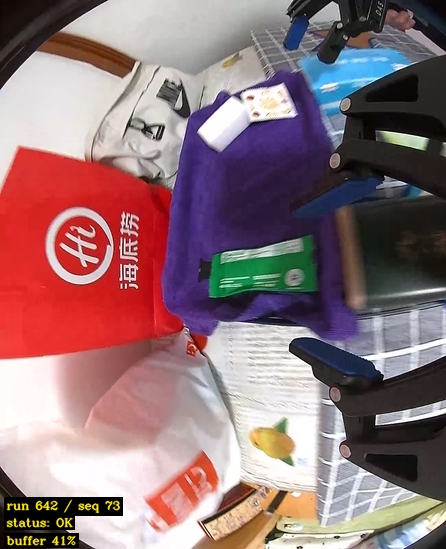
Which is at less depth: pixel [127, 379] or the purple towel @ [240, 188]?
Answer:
pixel [127, 379]
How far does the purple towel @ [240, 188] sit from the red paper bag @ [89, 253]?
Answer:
approximately 7.9 inches
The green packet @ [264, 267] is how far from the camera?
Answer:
approximately 8.8 inches
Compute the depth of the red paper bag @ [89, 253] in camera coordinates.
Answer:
approximately 7.4 inches
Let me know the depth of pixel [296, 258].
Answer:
approximately 8.1 inches
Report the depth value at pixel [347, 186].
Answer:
approximately 2.8 inches
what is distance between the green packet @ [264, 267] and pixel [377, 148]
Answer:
approximately 7.0 inches
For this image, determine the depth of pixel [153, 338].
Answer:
approximately 10.4 inches
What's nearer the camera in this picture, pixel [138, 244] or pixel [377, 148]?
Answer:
pixel [377, 148]
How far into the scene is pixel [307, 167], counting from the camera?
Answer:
approximately 8.2 inches
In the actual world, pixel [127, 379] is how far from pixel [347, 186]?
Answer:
approximately 10.5 inches
